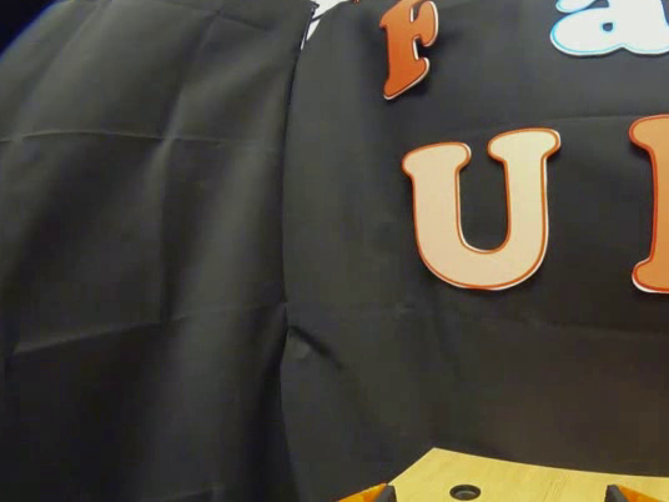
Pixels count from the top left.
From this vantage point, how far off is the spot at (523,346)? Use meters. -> 0.621m.
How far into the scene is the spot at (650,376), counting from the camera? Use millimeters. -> 447mm.
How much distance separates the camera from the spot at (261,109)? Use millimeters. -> 956mm.
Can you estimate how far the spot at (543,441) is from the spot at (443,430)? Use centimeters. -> 23.1cm.
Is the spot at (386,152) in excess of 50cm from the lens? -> Yes.
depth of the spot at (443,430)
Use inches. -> 29.7in.
